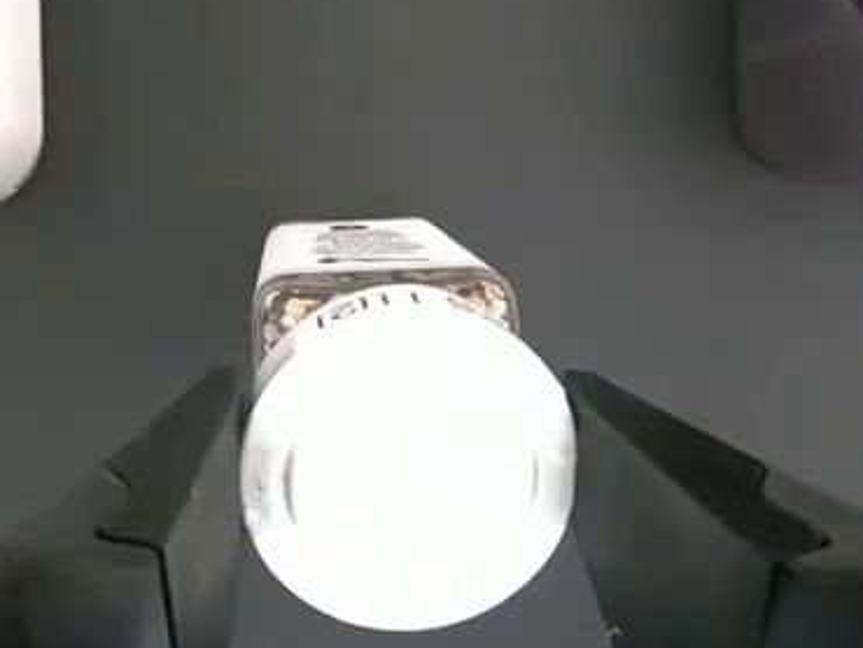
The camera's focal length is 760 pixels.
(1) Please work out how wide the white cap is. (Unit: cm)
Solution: 4.3 centimetres
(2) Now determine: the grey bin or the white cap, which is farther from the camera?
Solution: the grey bin
